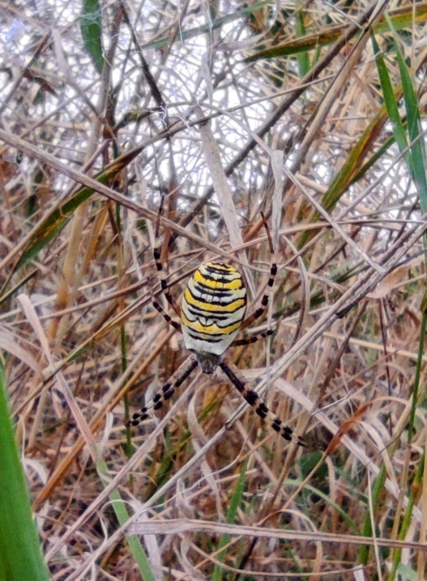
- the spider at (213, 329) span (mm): 42
